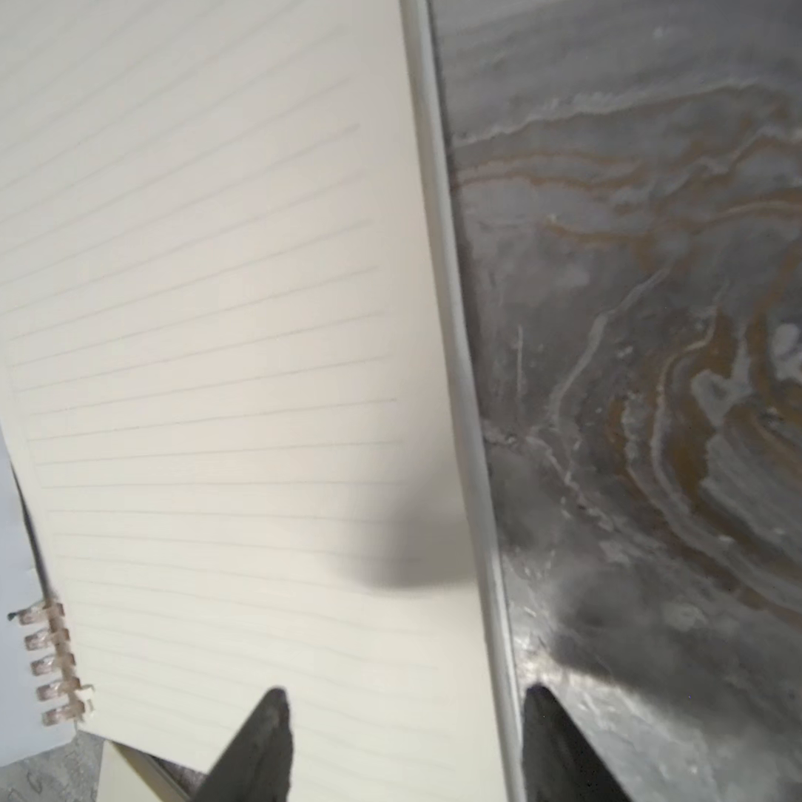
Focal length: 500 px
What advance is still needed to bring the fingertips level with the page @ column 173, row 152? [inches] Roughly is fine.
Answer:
3
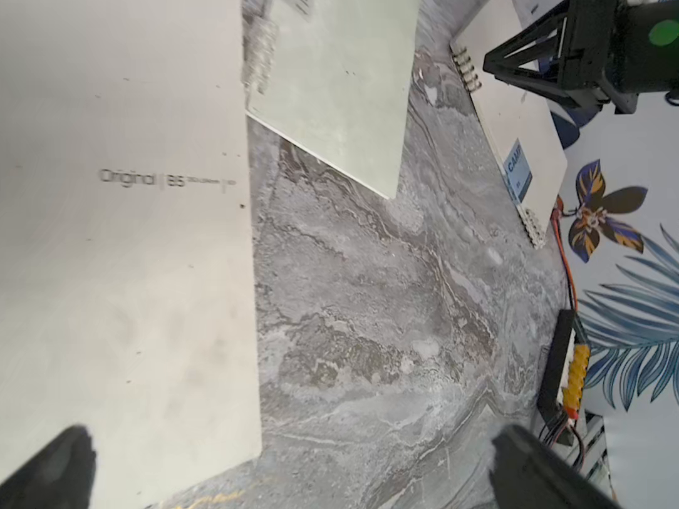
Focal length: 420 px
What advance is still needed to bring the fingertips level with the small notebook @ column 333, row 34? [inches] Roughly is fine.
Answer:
11
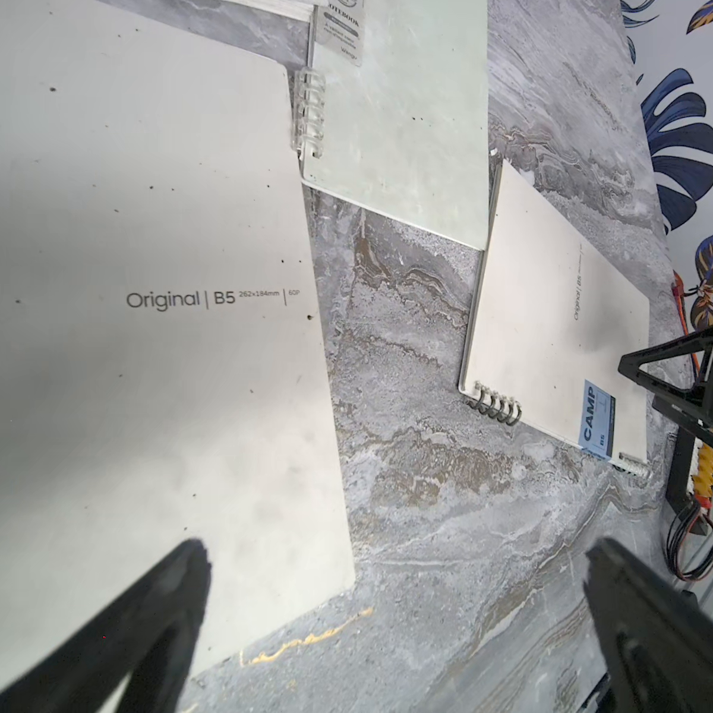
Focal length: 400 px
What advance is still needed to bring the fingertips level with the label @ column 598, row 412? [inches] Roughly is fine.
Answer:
9
